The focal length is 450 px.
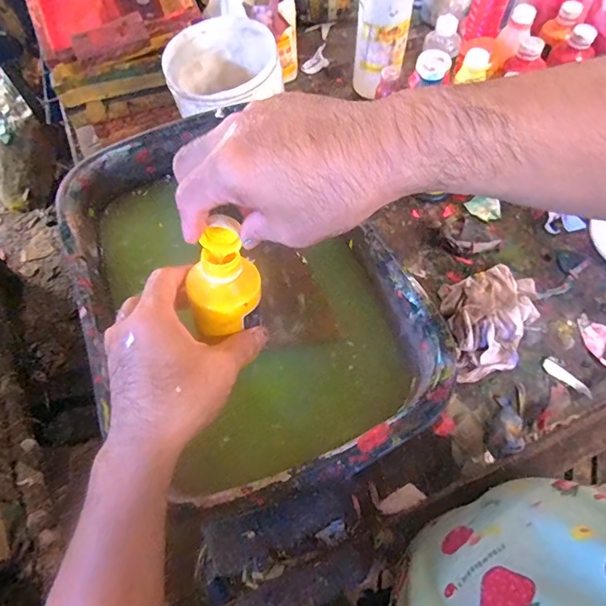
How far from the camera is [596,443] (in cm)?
53.4

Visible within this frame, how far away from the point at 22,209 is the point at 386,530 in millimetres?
2129

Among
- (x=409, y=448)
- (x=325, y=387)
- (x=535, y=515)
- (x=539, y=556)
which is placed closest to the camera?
(x=539, y=556)

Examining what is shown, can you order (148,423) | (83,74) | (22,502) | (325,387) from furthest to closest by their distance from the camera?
1. (22,502)
2. (83,74)
3. (325,387)
4. (148,423)

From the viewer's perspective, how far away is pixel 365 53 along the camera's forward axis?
746mm

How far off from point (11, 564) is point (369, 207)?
149.1cm

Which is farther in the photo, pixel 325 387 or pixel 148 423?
pixel 325 387

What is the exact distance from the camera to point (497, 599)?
31.2 cm

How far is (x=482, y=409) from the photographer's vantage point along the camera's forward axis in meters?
0.544

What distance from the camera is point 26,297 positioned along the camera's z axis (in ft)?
5.775

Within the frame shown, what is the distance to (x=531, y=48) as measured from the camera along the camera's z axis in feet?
2.186

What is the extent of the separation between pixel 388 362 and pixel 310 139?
0.301 metres

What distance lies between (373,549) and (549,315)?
14.31 inches

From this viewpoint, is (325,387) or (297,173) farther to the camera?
(325,387)

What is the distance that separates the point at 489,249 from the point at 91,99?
2.196 feet

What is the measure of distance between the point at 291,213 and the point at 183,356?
0.131 meters

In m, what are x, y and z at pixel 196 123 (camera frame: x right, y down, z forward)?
(-0.141, -0.238, 0.582)

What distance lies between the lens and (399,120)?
9.05 inches

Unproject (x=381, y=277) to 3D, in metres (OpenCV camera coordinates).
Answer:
(0.085, -0.028, 0.489)

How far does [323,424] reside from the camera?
18.29 inches

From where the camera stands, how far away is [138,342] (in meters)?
0.308

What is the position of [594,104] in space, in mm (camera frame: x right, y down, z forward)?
(137, -93, 214)

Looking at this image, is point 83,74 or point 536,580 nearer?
point 536,580
